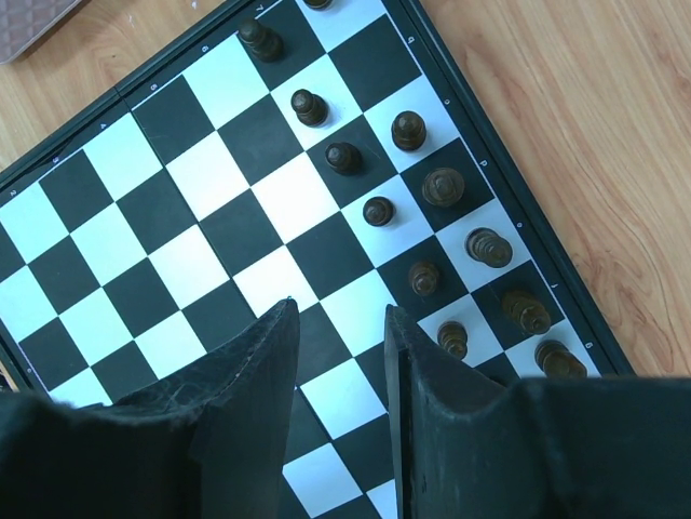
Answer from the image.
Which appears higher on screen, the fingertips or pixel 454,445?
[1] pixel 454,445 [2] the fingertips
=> [2]
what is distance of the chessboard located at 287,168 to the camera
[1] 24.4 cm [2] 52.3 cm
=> [1]
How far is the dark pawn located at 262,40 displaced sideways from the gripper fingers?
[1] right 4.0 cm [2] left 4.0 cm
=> [2]
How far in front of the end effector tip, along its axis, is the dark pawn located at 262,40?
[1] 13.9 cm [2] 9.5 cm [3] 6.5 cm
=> [1]
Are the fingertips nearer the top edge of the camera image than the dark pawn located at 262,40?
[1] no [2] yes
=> [1]
